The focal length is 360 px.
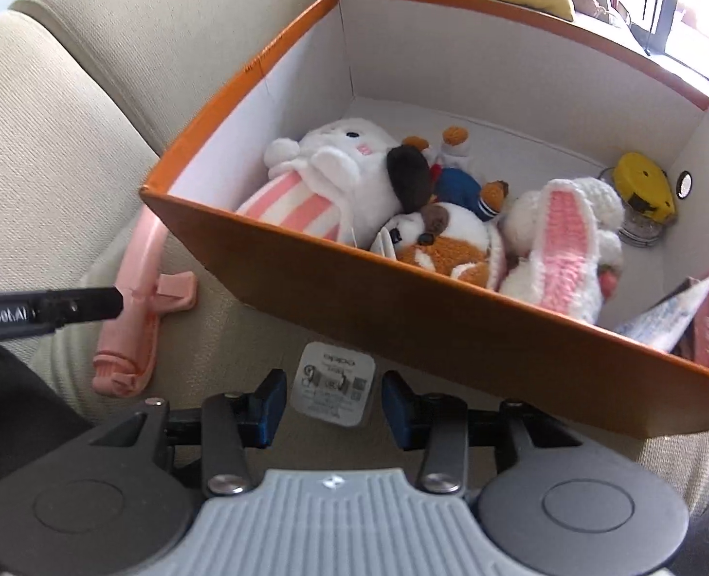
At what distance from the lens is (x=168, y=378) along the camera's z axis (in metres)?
0.209

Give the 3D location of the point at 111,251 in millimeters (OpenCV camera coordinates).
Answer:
(-218, -34, 275)

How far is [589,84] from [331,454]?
0.302m

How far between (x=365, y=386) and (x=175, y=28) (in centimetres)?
44.8

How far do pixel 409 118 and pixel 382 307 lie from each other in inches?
8.36

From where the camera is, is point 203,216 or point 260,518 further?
point 203,216

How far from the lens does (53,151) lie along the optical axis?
0.789 ft

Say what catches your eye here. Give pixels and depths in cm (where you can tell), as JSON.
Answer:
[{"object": "white charger block", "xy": [332, 383], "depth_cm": 14.0}, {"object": "orange box", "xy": [439, 315], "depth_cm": 12.1}, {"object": "yellow tape measure", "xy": [645, 192]}]

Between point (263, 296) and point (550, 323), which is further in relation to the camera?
point (263, 296)

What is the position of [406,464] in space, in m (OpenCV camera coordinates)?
(0.029, 0.095, 0.180)

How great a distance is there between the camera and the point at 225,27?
371 mm

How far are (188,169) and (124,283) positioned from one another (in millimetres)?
106

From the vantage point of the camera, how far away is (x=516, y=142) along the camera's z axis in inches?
10.34

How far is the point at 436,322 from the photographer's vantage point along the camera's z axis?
12.7 centimetres

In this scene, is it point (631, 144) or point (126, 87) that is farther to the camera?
point (126, 87)

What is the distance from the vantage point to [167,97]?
342mm

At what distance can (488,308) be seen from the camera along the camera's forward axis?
10.3 cm

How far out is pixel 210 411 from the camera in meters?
0.081
